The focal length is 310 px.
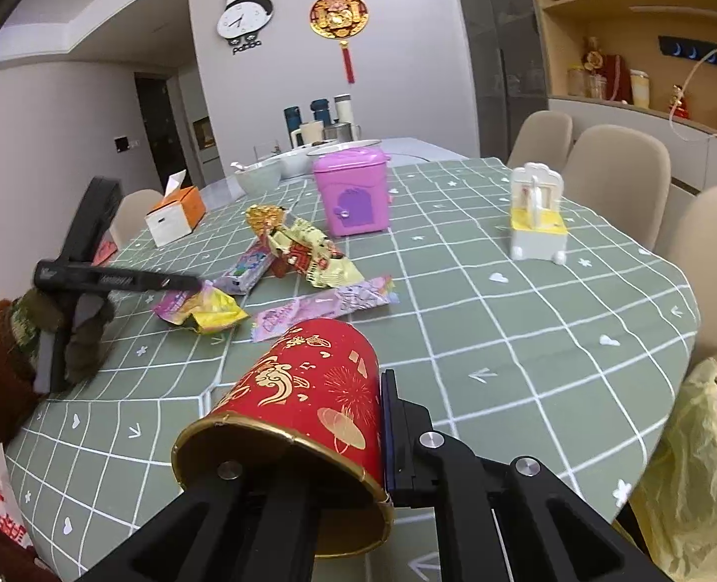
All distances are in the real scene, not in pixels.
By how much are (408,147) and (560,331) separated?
33.10 inches

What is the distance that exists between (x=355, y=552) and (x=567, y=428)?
0.392 ft

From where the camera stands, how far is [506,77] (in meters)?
1.26

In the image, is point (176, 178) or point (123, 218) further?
point (123, 218)

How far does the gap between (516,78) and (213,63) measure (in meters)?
1.85

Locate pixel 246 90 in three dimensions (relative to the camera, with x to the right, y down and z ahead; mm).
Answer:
(-746, -1318, 1618)

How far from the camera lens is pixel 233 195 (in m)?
0.74

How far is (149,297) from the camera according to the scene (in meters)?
0.34

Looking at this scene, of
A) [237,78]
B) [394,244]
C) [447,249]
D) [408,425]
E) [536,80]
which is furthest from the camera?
[237,78]

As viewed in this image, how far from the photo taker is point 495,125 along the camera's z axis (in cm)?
157.5

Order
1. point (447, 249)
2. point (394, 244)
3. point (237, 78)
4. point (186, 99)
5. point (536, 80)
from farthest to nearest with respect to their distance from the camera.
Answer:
point (186, 99)
point (237, 78)
point (536, 80)
point (394, 244)
point (447, 249)

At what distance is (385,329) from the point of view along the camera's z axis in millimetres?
212

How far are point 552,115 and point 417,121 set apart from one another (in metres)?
1.06

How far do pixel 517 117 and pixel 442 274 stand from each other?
5.304 ft

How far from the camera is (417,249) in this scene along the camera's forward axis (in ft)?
0.98

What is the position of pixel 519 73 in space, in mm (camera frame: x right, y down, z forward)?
(805, -1139, 1130)

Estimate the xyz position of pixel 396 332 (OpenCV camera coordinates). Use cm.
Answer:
(2.6, 2.8, 20.8)

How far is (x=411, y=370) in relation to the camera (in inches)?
7.02

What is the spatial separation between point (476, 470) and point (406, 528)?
71mm

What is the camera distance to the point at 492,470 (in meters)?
0.07

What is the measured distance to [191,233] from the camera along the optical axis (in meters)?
0.54

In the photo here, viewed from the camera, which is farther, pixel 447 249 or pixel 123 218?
pixel 123 218
